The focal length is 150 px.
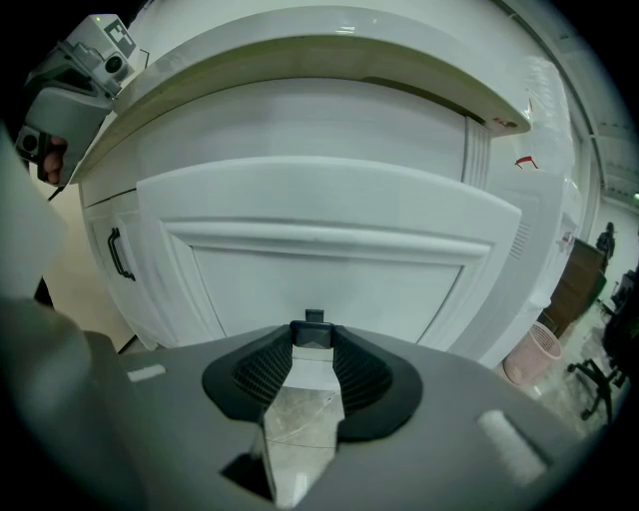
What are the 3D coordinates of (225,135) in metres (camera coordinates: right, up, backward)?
(-0.094, 0.122, -0.119)

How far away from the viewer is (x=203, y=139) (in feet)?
0.392

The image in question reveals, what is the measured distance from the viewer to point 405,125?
0.108m

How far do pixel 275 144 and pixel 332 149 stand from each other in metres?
0.056

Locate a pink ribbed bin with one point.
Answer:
(539, 354)

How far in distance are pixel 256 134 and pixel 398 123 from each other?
13.9 centimetres

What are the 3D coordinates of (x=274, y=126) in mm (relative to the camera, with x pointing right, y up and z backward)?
(-39, 120, -116)

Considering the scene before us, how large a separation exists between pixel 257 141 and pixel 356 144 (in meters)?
0.096

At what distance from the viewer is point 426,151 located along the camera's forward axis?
117 millimetres

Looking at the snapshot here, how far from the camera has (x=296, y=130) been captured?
11.8cm

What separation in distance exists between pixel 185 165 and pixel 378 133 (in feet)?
0.716

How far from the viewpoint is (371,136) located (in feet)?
0.382

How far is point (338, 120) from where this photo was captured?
0.112 metres

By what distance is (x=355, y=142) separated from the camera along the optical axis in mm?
121

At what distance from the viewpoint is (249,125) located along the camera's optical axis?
0.377 ft

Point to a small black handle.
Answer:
(312, 332)
